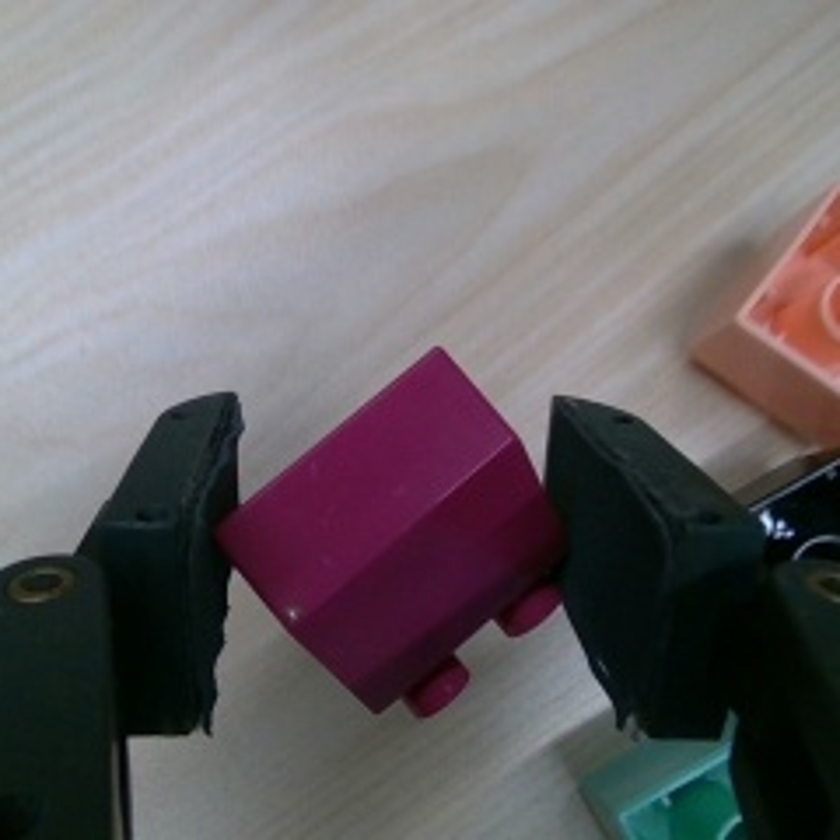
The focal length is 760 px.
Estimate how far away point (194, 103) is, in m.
0.160
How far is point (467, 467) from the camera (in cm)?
8.7
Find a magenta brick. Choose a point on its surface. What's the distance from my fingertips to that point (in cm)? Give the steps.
Where the fingertips would meet: at (393, 470), depth ~ 11.4 cm
Magenta brick: at (393, 547), depth ~ 8.5 cm
Forward = object depth - fingertip depth = 8.5 - 11.4 = -2.9 cm
Right of the fingertips ~ -0.2 cm
Down from the fingertips ~ 0.7 cm
Straight-line distance = sqrt(forward**2 + right**2 + down**2) = sqrt((-2.9)**2 + (-0.2)**2 + 0.7**2) = 3.0 cm
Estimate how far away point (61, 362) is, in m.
0.151
